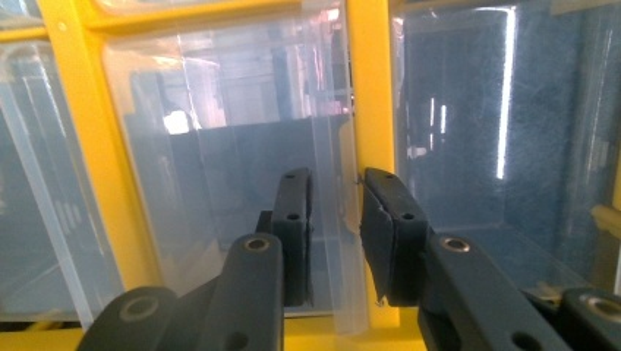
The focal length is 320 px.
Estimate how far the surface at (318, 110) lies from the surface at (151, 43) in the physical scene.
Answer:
about 0.053 meters
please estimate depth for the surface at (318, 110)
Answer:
about 0.086 meters
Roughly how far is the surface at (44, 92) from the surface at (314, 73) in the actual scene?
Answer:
about 0.090 meters
